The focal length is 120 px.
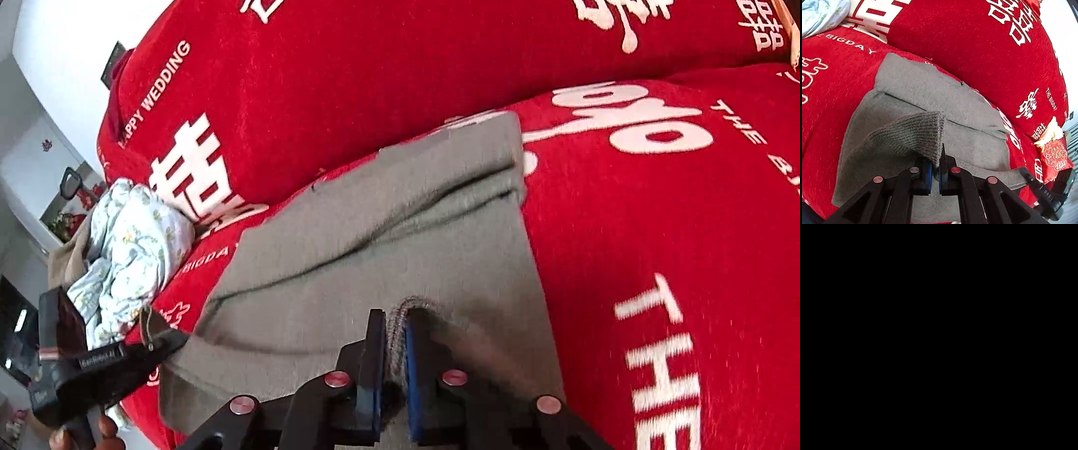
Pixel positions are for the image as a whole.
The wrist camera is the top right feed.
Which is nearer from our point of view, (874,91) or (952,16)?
(874,91)

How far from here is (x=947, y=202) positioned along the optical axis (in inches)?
5.46

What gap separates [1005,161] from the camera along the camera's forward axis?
290 millimetres

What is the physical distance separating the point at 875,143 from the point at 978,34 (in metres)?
0.421

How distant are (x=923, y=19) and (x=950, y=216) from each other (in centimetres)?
50.1

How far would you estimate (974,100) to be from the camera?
38.4 centimetres

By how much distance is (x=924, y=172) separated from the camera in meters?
0.081

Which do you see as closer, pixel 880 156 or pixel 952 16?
pixel 880 156

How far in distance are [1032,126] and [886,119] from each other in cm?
84.2

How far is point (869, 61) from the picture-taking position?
254mm

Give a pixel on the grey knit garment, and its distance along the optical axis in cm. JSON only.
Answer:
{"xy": [920, 93], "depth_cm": 24.4}

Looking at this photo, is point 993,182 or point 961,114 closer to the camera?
point 993,182

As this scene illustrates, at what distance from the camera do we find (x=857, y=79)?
198mm

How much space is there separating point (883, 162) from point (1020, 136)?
765 mm

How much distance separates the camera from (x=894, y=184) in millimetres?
66

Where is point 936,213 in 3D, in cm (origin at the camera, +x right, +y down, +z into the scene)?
(-0.4, 14.8, 12.4)

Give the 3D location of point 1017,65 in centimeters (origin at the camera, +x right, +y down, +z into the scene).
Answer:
(32.9, -19.7, 39.0)

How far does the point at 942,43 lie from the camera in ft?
1.145
